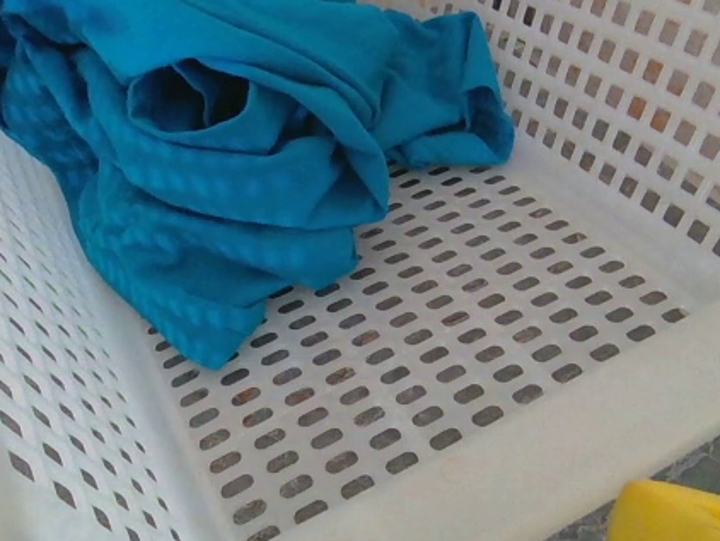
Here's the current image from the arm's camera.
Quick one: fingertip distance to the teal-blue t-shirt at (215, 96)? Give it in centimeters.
16.0
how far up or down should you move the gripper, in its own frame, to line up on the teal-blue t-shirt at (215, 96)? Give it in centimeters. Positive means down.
-2.5
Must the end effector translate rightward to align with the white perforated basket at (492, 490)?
Yep
